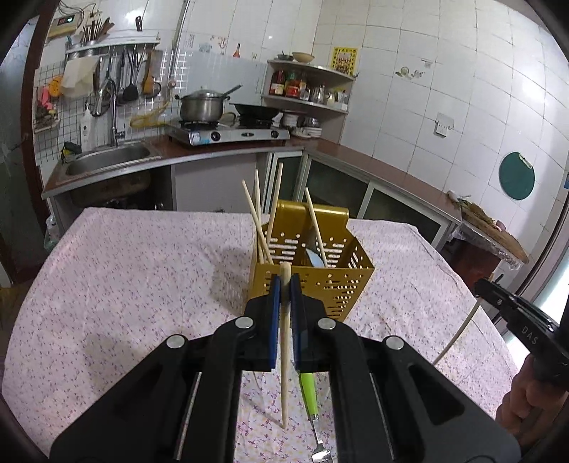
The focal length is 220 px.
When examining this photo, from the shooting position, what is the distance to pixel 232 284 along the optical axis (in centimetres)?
36.1

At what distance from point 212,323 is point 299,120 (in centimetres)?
194.5

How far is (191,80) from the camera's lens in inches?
44.46

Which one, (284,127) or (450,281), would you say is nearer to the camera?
(450,281)

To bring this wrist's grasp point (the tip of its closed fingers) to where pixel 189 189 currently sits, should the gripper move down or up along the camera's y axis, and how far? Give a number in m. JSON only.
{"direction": "up", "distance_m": 0.229}

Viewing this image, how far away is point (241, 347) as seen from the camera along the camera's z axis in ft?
0.226

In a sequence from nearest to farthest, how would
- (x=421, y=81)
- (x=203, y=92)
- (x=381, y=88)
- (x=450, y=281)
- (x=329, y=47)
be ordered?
(x=450, y=281), (x=203, y=92), (x=421, y=81), (x=381, y=88), (x=329, y=47)

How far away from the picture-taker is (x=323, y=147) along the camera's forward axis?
4.999ft

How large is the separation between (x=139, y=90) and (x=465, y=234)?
2075 mm

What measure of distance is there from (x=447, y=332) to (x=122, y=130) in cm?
155.6

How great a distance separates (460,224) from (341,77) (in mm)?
1478

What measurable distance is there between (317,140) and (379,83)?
0.766m

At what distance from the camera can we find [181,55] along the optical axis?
0.964 metres

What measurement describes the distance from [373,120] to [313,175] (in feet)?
2.447

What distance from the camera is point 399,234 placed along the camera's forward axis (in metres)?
0.628

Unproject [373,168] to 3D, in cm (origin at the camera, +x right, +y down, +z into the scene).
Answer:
(59.0, -39.0, 132.5)

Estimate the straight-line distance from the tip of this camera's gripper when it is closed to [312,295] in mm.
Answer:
157

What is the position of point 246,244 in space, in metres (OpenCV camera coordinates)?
(-0.080, 0.035, 0.455)

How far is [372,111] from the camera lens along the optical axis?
153.4cm

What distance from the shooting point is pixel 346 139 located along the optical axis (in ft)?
5.877

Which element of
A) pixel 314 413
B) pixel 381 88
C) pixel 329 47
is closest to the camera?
pixel 314 413

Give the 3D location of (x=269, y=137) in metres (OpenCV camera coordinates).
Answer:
(-0.091, -0.549, 1.259)

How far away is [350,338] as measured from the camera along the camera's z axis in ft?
0.224

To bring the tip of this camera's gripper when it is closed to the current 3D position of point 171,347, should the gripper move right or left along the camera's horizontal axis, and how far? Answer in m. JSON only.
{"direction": "left", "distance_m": 0.040}

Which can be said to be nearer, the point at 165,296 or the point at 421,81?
the point at 165,296

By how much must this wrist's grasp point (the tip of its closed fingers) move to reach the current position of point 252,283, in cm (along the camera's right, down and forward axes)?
(-3.7, 3.1, 12.2)

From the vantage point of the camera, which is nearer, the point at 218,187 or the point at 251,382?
the point at 251,382
